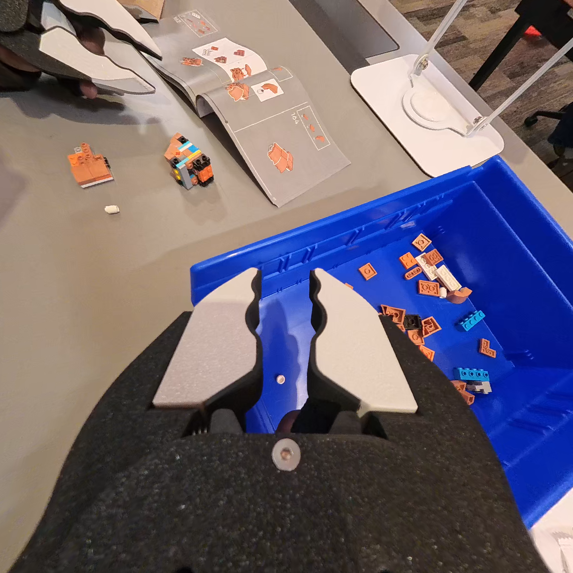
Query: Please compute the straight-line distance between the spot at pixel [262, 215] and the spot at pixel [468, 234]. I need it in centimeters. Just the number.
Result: 22.6
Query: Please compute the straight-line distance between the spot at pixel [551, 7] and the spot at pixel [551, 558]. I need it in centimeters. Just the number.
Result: 180.9
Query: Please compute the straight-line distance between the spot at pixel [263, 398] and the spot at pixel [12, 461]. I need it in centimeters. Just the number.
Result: 20.0
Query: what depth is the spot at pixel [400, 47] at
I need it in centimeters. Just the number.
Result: 41.8
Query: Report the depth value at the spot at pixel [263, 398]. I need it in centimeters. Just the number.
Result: 22.2
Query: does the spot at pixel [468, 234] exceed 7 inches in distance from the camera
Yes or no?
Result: Yes
